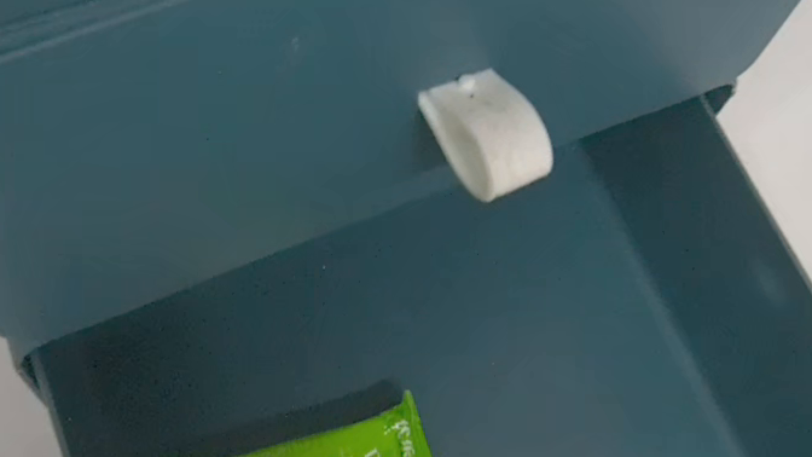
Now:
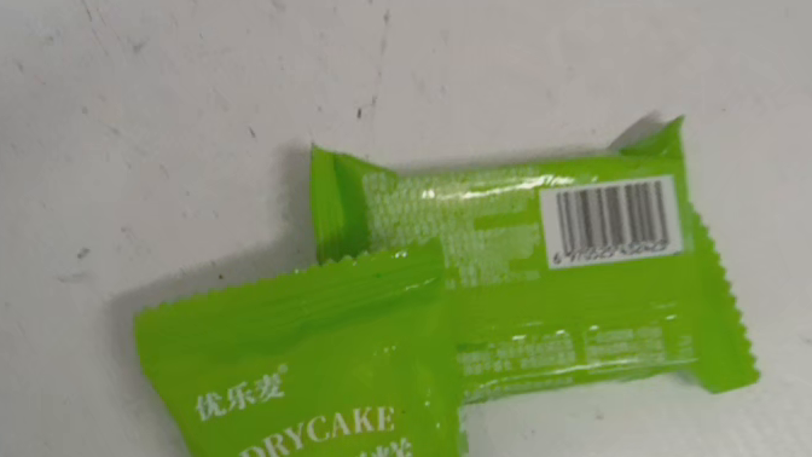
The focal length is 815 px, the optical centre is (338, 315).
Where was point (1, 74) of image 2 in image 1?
out of view
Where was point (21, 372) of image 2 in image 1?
out of view
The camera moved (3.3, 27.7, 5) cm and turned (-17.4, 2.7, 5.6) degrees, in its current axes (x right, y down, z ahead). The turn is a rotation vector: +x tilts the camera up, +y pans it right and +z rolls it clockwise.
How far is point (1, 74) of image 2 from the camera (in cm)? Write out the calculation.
Match in image 1: out of view, so can't triangulate
Estimated depth ≈ 16.5 cm
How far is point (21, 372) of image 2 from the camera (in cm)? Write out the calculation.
Match in image 1: out of view, so can't triangulate
Estimated depth ≈ 15.8 cm
